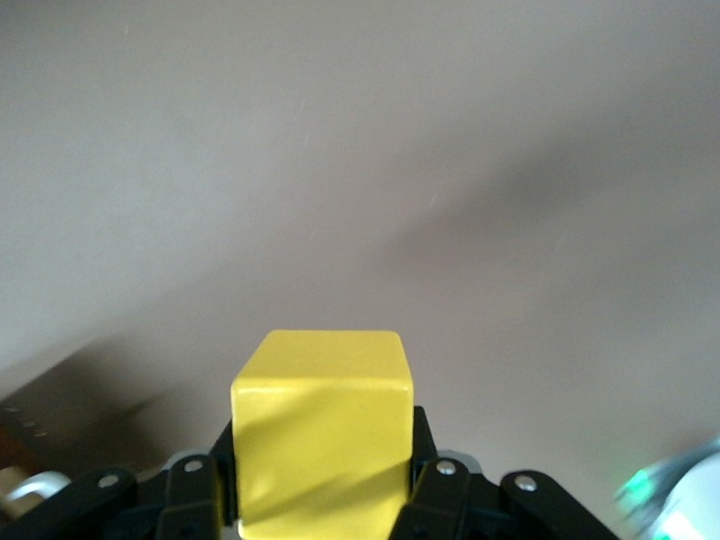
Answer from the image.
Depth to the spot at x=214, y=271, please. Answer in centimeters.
approximately 47.3 cm
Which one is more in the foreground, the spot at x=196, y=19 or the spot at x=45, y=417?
the spot at x=196, y=19
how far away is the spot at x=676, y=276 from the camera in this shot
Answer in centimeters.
approximately 49.3 cm
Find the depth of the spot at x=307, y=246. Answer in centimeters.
approximately 46.9 cm
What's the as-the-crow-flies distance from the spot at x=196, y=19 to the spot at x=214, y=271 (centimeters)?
approximately 24.6 cm
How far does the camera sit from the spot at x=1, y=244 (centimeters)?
approximately 45.6 cm
